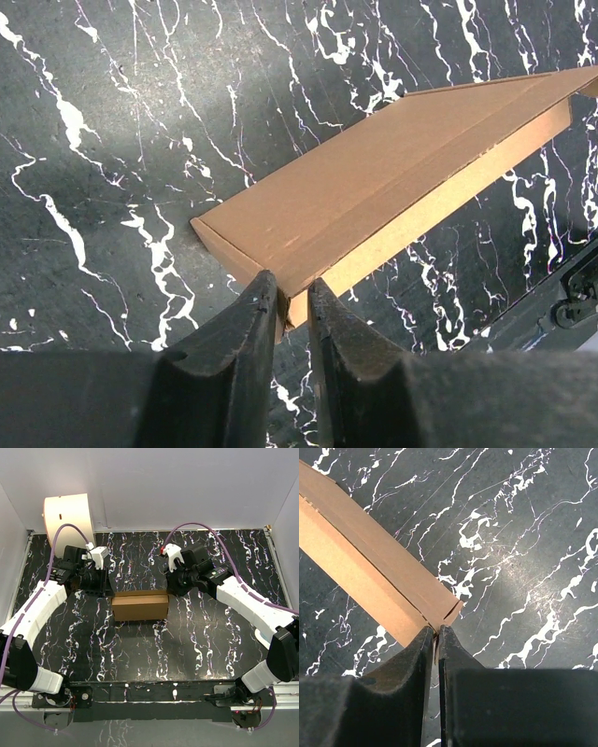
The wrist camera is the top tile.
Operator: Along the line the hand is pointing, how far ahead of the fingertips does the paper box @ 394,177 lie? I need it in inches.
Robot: 3
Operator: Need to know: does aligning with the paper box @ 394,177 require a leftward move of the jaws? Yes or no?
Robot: No
